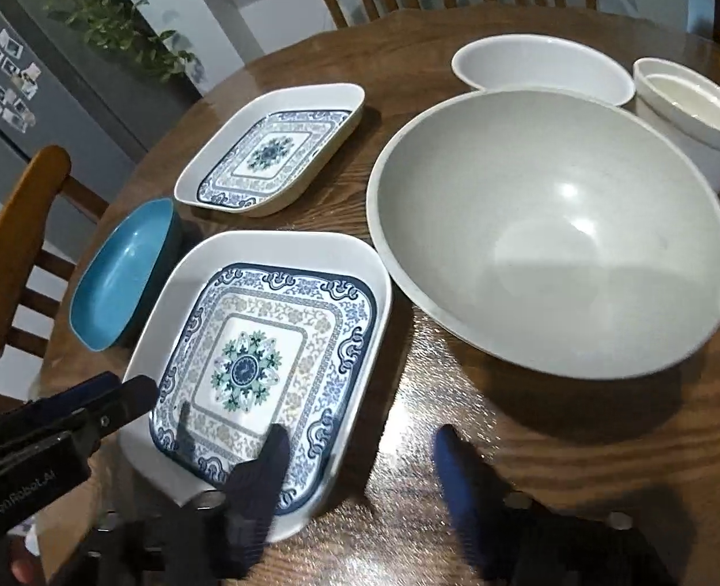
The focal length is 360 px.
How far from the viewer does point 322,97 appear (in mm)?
275

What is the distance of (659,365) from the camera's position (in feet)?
0.22

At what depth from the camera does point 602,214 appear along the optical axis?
0.14 m

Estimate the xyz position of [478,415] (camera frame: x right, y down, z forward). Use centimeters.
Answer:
(4.7, 4.7, 12.8)

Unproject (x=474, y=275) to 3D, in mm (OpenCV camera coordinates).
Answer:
(48, -8, 146)

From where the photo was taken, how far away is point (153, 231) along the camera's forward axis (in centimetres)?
26.8

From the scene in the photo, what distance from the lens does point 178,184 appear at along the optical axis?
0.879 feet

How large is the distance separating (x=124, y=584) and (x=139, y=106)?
129.3 centimetres

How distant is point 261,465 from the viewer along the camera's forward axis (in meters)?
0.09

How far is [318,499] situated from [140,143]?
47.51 inches

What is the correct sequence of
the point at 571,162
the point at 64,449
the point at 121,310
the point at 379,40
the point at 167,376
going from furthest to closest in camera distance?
the point at 379,40 → the point at 121,310 → the point at 167,376 → the point at 571,162 → the point at 64,449

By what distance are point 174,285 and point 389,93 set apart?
0.23 m

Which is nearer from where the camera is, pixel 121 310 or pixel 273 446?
pixel 273 446

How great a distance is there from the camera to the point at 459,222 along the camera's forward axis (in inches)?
5.98

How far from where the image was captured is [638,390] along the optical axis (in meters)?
0.11

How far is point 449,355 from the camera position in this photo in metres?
0.14

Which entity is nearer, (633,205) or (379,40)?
(633,205)

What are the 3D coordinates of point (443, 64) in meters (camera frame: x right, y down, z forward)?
(0.077, -0.219, 0.280)

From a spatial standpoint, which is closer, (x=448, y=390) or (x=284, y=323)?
(x=448, y=390)

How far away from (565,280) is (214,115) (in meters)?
0.43

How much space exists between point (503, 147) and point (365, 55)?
0.29 m

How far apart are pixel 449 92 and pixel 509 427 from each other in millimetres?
250

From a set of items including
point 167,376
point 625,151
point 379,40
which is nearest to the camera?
point 625,151
